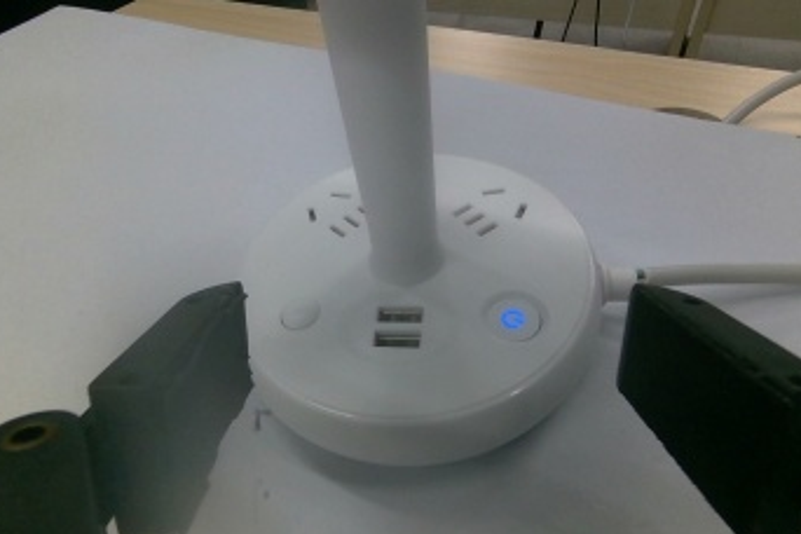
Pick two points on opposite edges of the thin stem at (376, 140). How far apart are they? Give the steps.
Physical span ≈ 2.0 cm
Endpoints: (347, 142), (431, 138)
Span in the image = √((431 − 347)² + (142 − 138)²) = 84 px
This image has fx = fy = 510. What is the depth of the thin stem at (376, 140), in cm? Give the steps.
Distance = focal length × physical span ÷ span in the image = 510 × 2.0 ÷ 84 = 12.1 cm
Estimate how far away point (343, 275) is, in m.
0.16
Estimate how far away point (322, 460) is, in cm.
15.1
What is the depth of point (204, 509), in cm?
14.5
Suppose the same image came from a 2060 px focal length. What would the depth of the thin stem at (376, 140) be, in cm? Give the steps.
Distance = focal length × physical span ÷ span in the image = 2060 × 2.0 ÷ 84 = 49.0 cm
